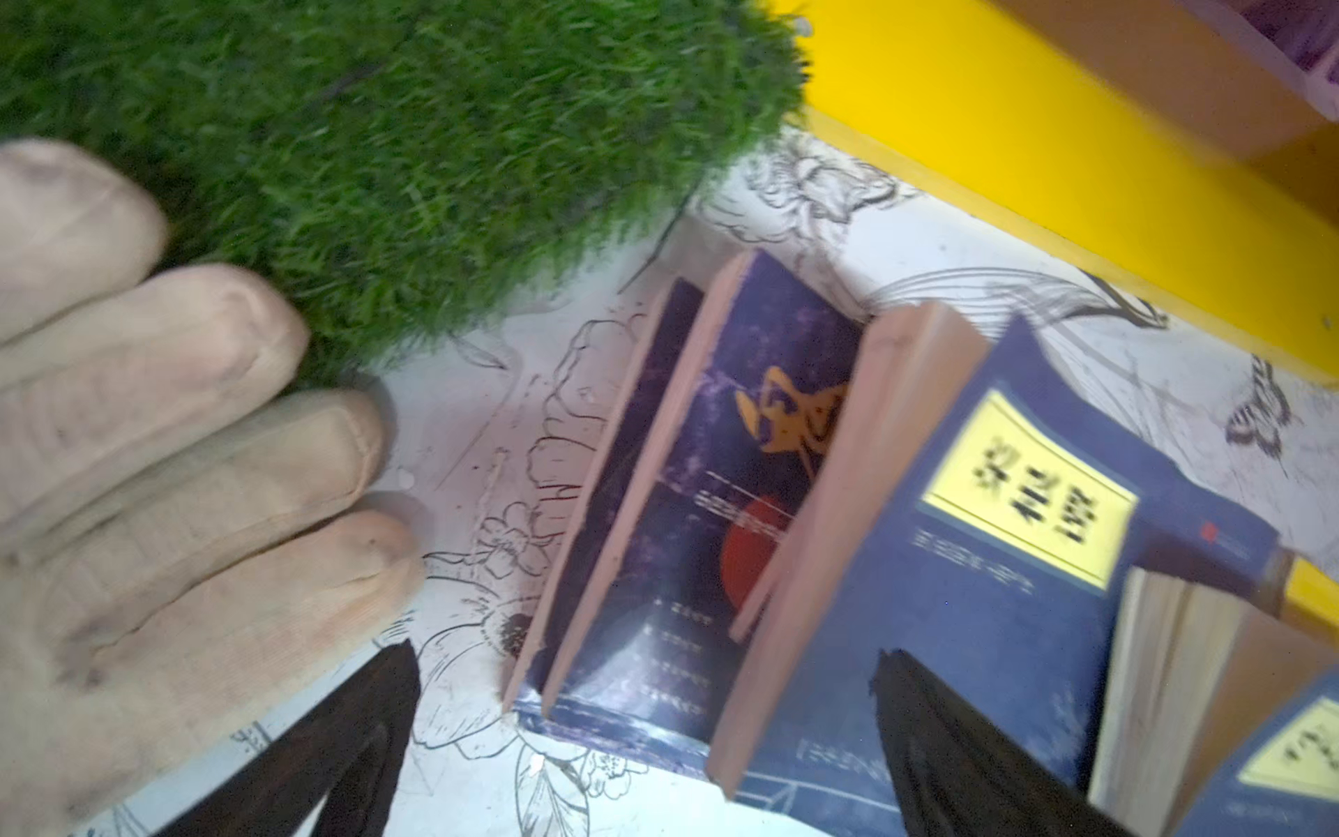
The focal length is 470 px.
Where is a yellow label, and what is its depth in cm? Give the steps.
Location: (1011, 483)
Opposite edges: (1012, 545), (1062, 447)
Size in pixels = √((1062 − 1012)² + (545 − 447)²) = 110 px
Real size ≈ 3.0 cm
Distance = focal length × real size ÷ size in pixels = 470 × 3.0 ÷ 110 = 12.8 cm
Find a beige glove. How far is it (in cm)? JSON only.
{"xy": [160, 637], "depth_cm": 11.8}
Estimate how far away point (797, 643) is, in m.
0.119
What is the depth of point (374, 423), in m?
0.145
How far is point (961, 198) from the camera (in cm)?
23.9
